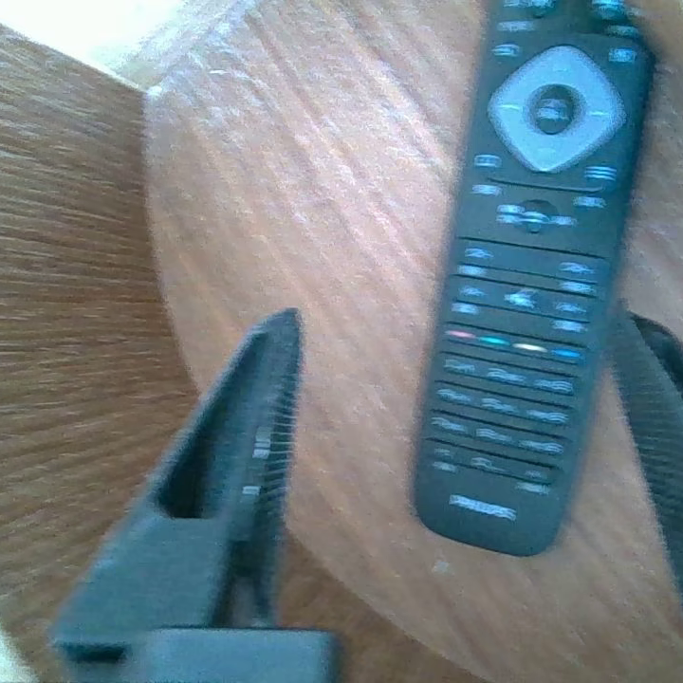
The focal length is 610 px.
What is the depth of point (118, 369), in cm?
20.0
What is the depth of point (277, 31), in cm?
21.3
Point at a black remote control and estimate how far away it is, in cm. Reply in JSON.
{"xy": [567, 63], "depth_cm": 16.6}
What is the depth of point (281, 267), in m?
0.222
